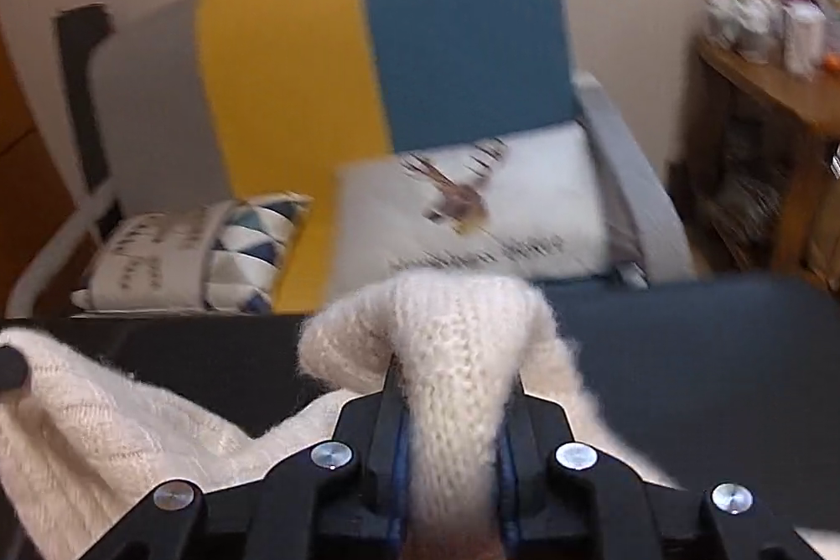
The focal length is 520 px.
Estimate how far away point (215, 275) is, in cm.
84.4
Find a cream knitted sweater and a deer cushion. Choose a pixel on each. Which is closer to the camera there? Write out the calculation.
Cream knitted sweater: pixel (469, 329), depth ≈ 10.4 cm
Deer cushion: pixel (510, 204), depth ≈ 82.0 cm
Comparison: 10.4 < 82.0
Answer: cream knitted sweater
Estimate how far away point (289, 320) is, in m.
0.576
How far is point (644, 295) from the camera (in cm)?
51.4
